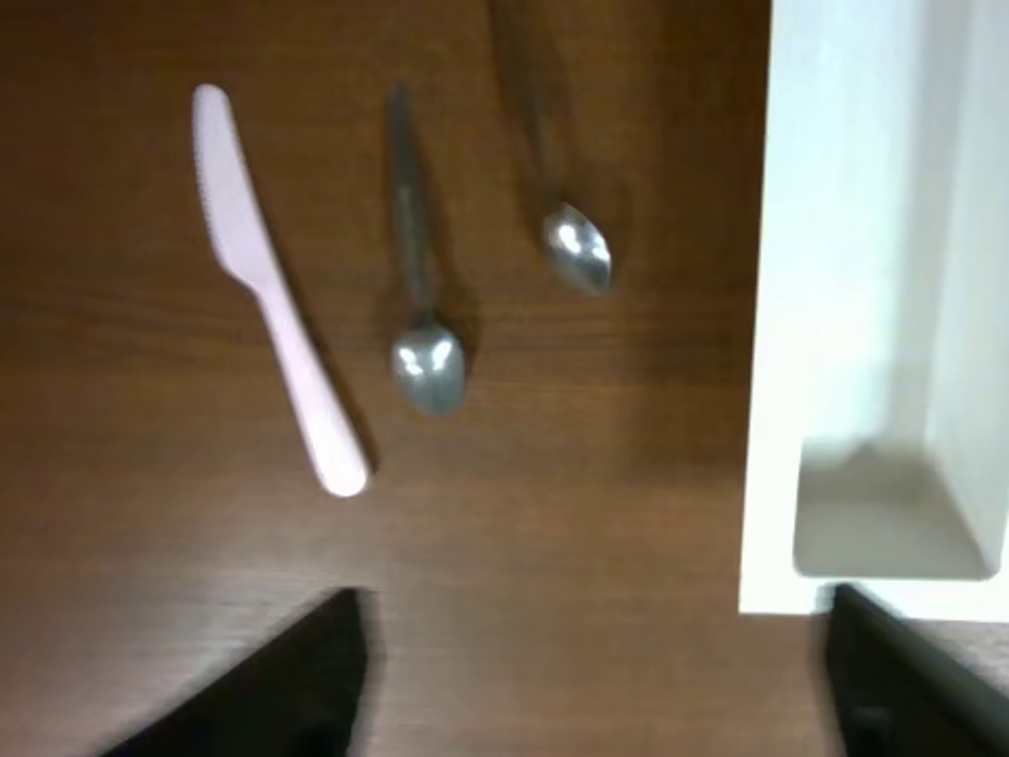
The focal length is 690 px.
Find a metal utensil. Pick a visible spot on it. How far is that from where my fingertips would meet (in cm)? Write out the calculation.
Where the fingertips would meet: at (596, 622), depth ~ 9.5 cm
Metal utensil: at (572, 240), depth ~ 26.9 cm
Forward = object depth - fingertip depth = 26.9 - 9.5 = 17.4 cm
Right of the fingertips ~ -1.1 cm
Down from the fingertips ~ -8.9 cm
Distance = sqrt(forward**2 + right**2 + down**2) = sqrt(17.4**2 + (-1.1)**2 + (-8.9)**2) = 19.6 cm
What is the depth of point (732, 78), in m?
0.255
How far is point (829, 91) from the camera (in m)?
0.252
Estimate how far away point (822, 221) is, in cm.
26.2
